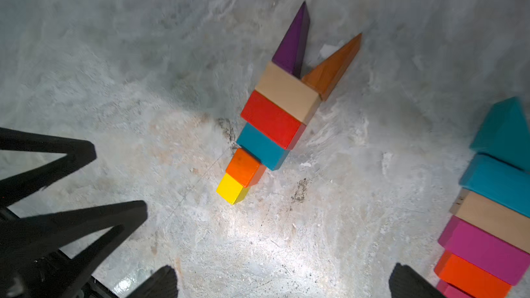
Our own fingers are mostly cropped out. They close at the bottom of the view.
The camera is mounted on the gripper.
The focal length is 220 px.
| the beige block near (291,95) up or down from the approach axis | up |
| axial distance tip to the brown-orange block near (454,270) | 7.6 cm |
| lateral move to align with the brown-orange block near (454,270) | 15.2 cm to the right |
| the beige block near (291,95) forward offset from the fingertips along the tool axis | 15.5 cm |
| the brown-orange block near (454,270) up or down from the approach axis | down |
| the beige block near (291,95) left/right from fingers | 0.8 cm to the right |
